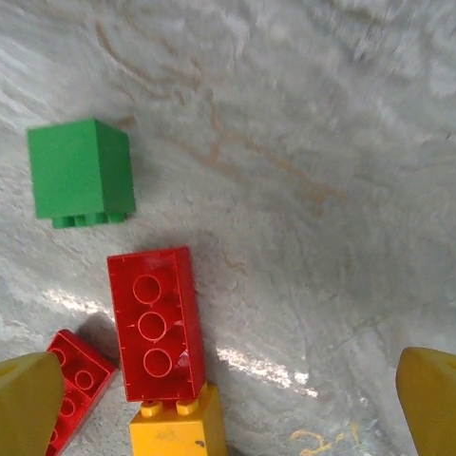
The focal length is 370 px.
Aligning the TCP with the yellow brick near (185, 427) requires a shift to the left.
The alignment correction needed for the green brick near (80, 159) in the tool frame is 6 centimeters to the left and 3 centimeters up.
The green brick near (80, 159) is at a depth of 15 centimeters.
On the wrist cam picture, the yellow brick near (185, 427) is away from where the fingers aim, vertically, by 6 centimeters down.
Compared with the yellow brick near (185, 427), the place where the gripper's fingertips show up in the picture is higher.
